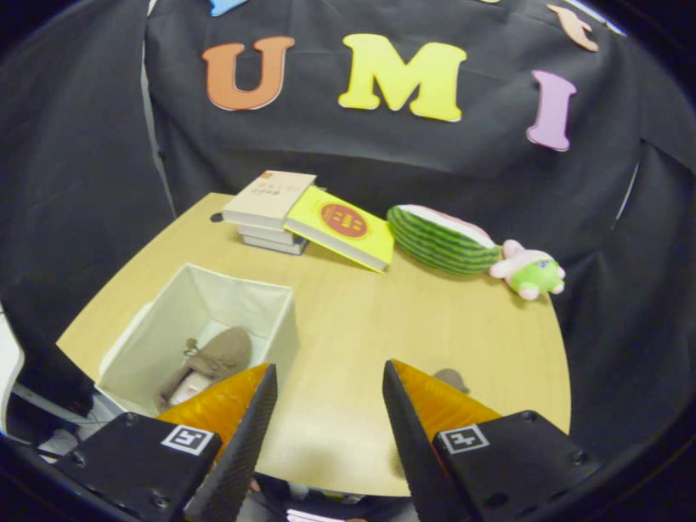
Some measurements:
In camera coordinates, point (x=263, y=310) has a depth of 41.1 cm.
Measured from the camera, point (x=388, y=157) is 78.1 cm away.
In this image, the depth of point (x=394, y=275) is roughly 64.4 cm.
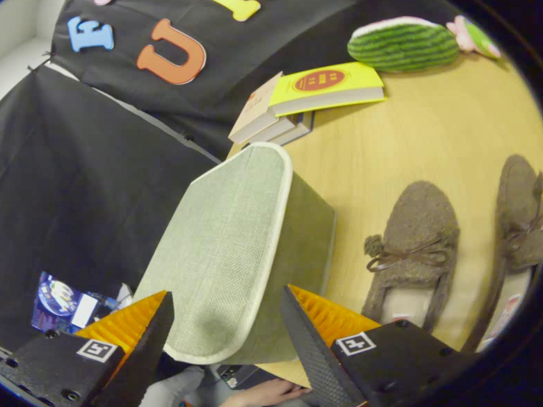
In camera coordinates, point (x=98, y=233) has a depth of 96.3 cm.
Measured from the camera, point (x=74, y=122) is 81.5 cm away.
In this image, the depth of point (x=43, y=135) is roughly 70.7 cm.
